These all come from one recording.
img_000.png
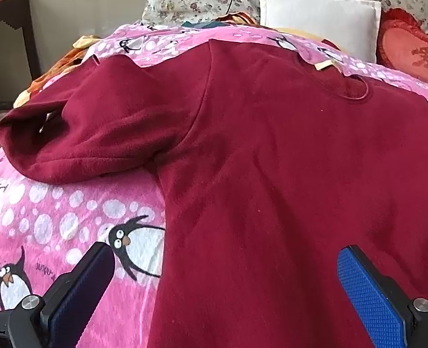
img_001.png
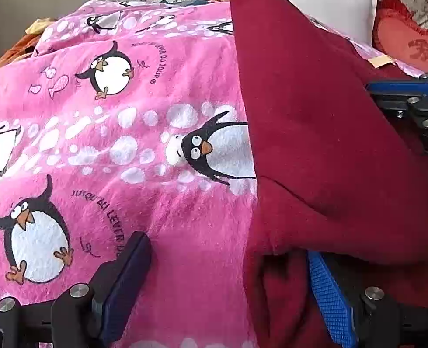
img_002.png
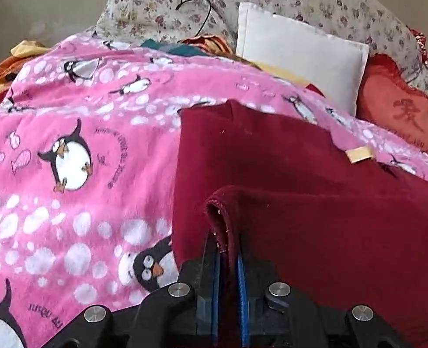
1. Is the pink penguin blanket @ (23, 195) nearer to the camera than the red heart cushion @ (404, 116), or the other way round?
the pink penguin blanket
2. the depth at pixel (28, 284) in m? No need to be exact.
approx. 0.11 meters
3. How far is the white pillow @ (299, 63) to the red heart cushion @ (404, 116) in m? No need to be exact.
approx. 0.38 meters
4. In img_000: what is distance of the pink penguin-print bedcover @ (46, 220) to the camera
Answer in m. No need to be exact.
approx. 0.18 meters
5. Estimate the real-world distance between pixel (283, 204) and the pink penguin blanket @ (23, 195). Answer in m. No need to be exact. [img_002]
approx. 0.18 meters
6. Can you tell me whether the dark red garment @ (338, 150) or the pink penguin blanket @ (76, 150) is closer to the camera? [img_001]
the dark red garment
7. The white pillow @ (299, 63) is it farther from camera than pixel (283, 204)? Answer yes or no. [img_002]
yes
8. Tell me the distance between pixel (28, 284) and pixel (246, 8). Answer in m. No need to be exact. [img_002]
approx. 0.76 meters
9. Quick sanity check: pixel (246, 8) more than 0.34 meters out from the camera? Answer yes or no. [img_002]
yes
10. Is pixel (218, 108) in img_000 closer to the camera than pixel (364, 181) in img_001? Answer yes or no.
no
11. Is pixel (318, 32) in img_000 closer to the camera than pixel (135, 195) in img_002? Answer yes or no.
no
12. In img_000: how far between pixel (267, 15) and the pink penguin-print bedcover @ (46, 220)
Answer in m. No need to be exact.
approx. 0.78 meters
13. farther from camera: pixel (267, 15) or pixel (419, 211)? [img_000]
pixel (267, 15)
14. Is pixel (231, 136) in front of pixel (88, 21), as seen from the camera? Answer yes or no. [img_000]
yes
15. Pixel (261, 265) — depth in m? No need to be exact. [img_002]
approx. 0.09 meters
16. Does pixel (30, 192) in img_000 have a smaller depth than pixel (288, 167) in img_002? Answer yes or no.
no
